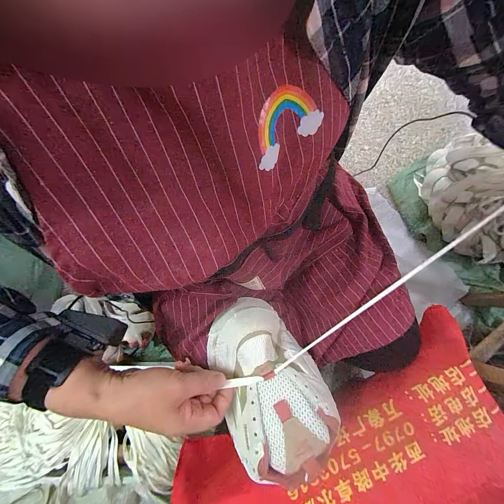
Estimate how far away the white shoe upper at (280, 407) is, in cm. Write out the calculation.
Edge pixels: (236, 301), (311, 478)
Actual size ≈ 24.7 cm
Size in the image = sqrt((311 - 236)^2 + (478 - 301)^2) = 192 px
Focal length ≈ 240 px
Distance = focal length * actual size / size in the image = 240 * 24.7 / 192 = 30.9 cm
